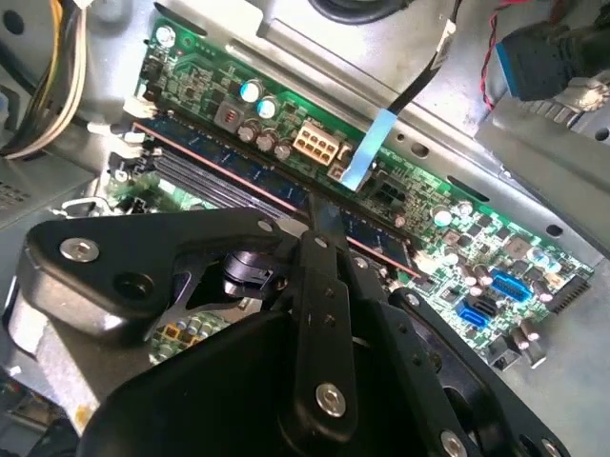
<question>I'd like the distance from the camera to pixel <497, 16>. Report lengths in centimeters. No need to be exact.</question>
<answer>Somewhere near 16 cm.</answer>
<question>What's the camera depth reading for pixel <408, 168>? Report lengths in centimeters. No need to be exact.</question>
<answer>18 cm or so.</answer>
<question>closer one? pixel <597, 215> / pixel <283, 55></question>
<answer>Pixel <597, 215>, it seems.</answer>
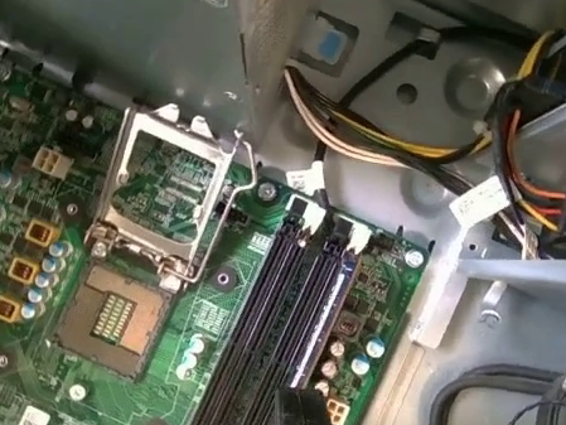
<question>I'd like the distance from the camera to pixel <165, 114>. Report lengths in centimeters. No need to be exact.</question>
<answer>Somewhere near 20 cm.</answer>
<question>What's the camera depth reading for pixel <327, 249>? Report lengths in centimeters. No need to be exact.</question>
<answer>21 cm or so.</answer>
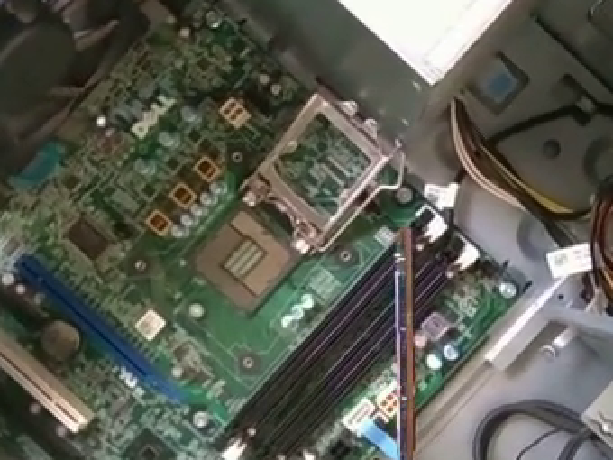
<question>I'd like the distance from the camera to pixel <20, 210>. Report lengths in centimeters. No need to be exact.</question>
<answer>Somewhere near 38 cm.</answer>
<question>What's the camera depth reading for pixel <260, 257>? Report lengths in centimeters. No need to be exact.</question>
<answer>37 cm or so.</answer>
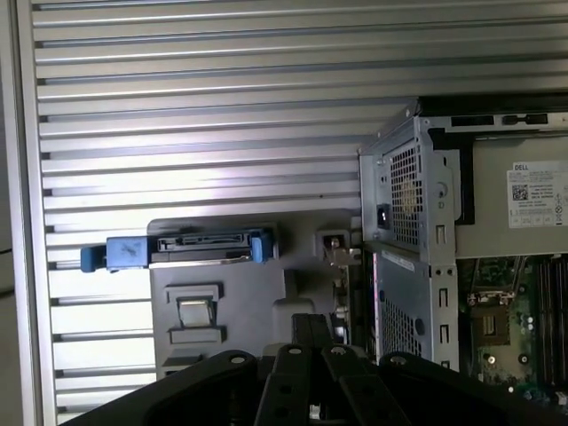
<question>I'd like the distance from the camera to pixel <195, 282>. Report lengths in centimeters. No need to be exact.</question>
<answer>Somewhere near 37 cm.</answer>
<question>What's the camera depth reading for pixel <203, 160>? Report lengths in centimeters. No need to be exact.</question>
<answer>38 cm or so.</answer>
